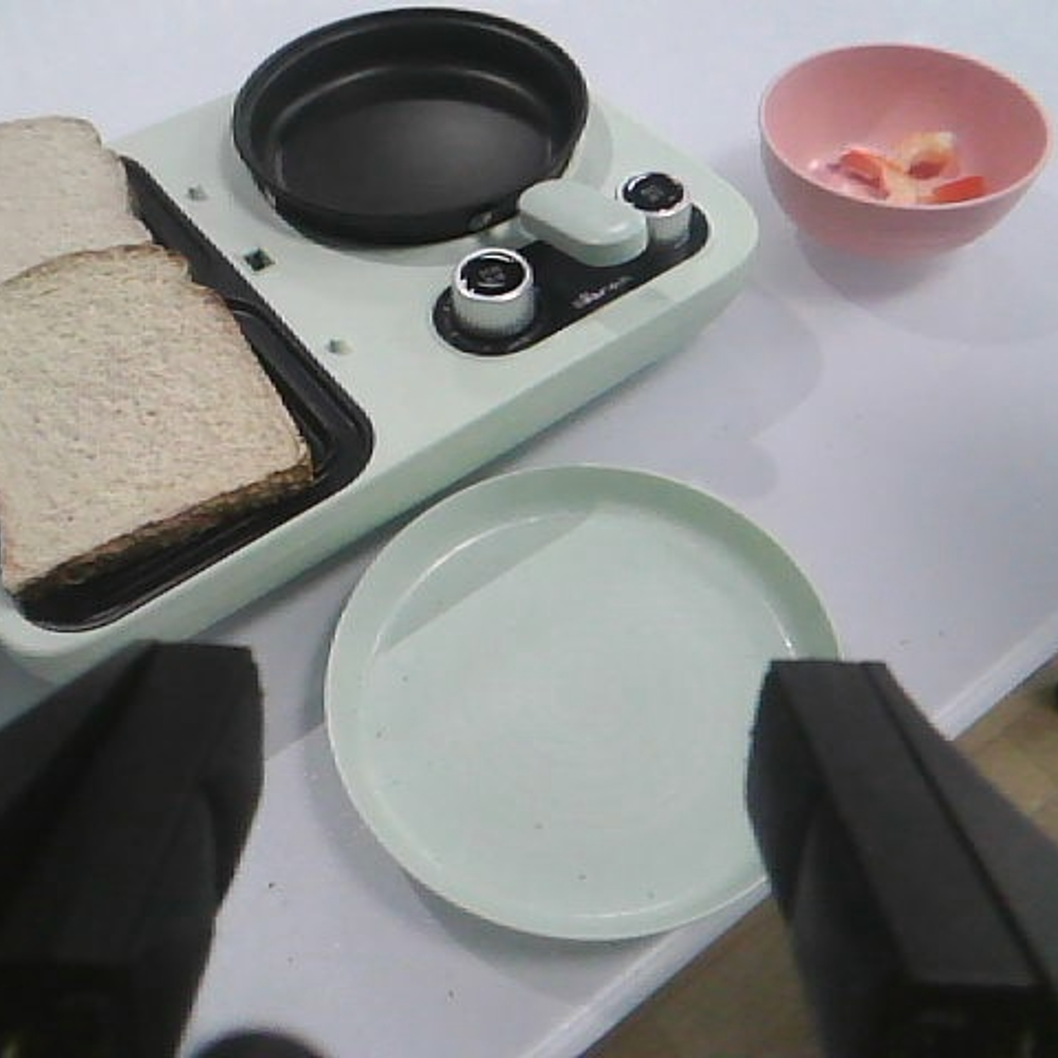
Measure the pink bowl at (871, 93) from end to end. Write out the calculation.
True span ~ 13.2 cm
Endpoints: (761, 150), (1048, 150)
Span in the image = 1048 - 761 = 287 px
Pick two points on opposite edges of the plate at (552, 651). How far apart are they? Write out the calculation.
True span ~ 18.0 cm
Endpoints: (495, 919), (642, 473)
Span in the image = sqrt((642 - 495)**2 + (919 - 473)**2) = 470 px
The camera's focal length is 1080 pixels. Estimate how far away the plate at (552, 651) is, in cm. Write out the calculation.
Depth = focal length * true span / span in the image = 1080 * 18.0 / 470 = 41.4 cm
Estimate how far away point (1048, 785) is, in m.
1.226
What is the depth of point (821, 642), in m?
0.398
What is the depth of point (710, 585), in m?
0.426
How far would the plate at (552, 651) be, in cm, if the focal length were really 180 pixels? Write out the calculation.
Depth = focal length * true span / span in the image = 180 * 18.0 / 470 = 6.9 cm
